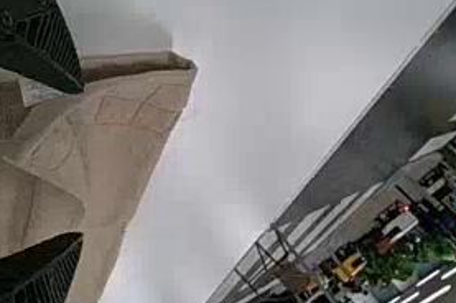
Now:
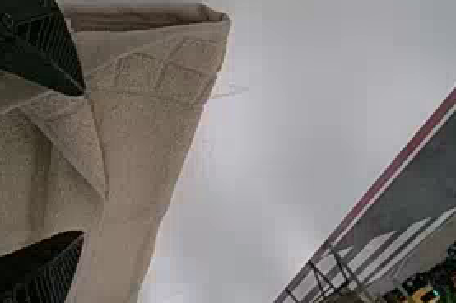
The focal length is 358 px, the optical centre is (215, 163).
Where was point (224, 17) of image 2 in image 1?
[191, 64]
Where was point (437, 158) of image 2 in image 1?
[365, 139]
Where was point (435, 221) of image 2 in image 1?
[363, 195]
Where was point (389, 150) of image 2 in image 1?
[322, 148]
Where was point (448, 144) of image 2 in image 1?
[374, 125]
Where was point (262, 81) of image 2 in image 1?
[218, 103]
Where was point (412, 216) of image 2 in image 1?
[342, 192]
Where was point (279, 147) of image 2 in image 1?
[230, 153]
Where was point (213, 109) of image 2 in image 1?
[175, 128]
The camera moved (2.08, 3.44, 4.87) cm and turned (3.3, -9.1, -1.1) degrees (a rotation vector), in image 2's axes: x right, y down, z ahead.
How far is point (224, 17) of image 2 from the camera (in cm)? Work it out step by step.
In image 1: (191, 64)
Lens distortion: small
Without the rotation = (191, 64) rotated by (-3.3, 9.1, 1.1) degrees = (250, 86)
Parallax in y = 86 - 17 = 69 px
Pixels from centre = 86 - 163 = -77 px
Depth = (focal length * move down - pixels from centre * move ahead) / parallax = (358 * 3.44 - (-77) * 4.87) / 69 = (1231.52 - (-374.99)) / 69 = 1606.51 / 69 = 23.3 cm
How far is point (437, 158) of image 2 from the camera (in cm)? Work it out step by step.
In image 1: (365, 139)
Lens distortion: small
Without the rotation = (365, 139) rotated by (-3.3, 9.1, 1.1) degrees = (437, 162)
Parallax in y = 162 - 158 = 4 px, too small to triangulate
Depth by eye ≈ 348.9 cm
